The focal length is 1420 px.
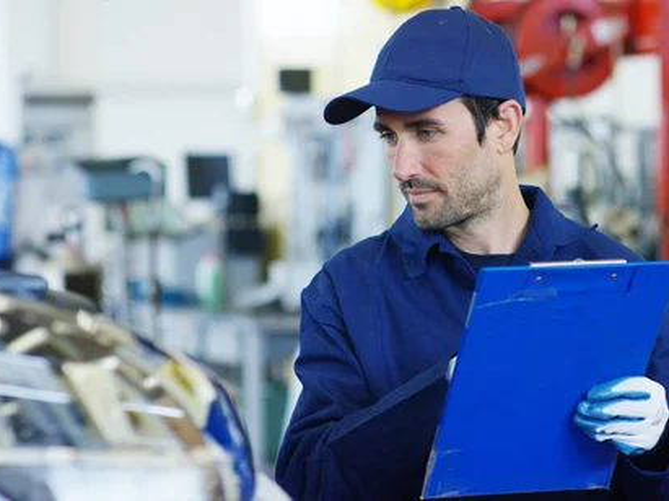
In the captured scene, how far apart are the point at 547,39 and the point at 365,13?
9.68 feet

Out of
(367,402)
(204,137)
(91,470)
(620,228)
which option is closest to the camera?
(91,470)

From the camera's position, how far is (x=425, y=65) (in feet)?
6.61

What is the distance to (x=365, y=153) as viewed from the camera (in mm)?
7421

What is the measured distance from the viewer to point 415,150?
2022mm

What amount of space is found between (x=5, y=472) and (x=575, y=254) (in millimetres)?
911

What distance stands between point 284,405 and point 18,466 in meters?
5.93

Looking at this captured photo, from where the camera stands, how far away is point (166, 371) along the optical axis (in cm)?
196

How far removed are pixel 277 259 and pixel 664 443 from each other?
7.01 metres

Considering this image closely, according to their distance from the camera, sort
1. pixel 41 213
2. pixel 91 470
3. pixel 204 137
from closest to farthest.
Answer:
pixel 91 470 → pixel 41 213 → pixel 204 137

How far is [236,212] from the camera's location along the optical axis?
8655 mm

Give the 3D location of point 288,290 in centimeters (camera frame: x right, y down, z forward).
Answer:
(-24, 21, 756)

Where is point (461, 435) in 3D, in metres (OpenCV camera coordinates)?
(0.16, 0.24, 1.84)

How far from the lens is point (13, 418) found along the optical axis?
5.63 feet

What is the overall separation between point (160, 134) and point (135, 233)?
638 centimetres

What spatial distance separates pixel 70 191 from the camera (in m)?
8.46

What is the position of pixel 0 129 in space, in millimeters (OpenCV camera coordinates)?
(-2017, -733, 8577)

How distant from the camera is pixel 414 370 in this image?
2.02 m

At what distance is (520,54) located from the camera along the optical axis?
20.0 ft

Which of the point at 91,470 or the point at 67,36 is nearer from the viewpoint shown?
the point at 91,470

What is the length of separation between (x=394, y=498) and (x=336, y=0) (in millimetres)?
7666

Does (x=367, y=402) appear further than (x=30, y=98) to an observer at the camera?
No

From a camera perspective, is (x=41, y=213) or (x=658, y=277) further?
(x=41, y=213)
